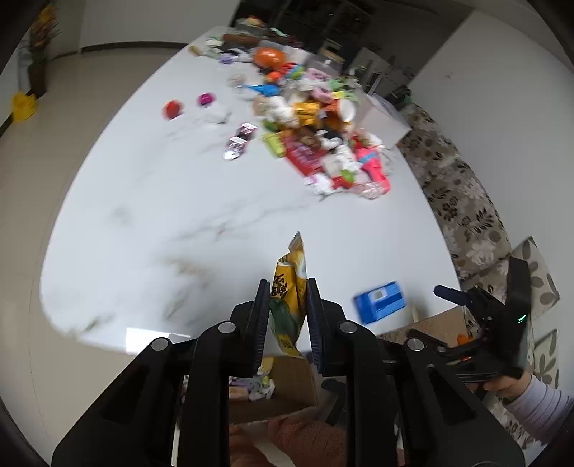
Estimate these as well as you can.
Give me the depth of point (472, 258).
Roughly 105.1 cm.

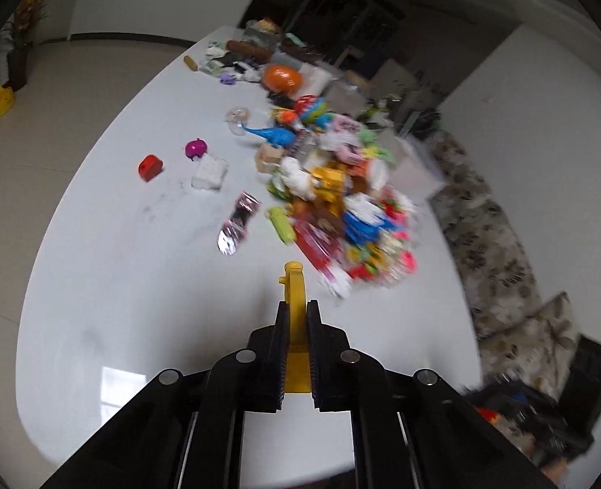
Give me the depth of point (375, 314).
Roughly 34.1 cm.

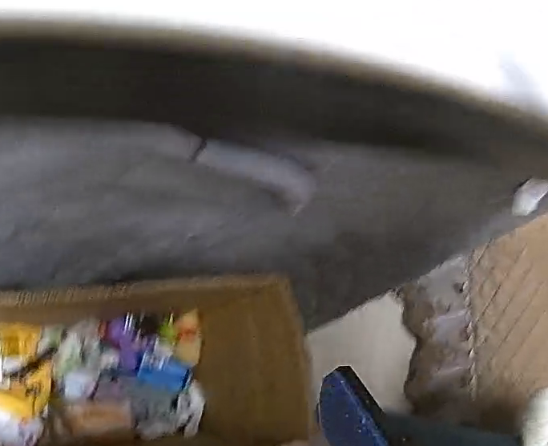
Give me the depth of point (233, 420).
Roughly 64.6 cm.

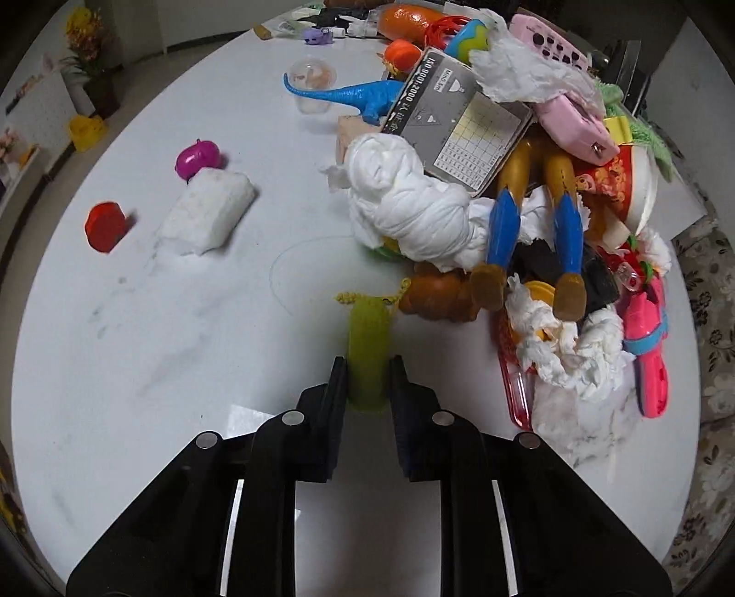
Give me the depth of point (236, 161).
Roughly 16.8 cm.

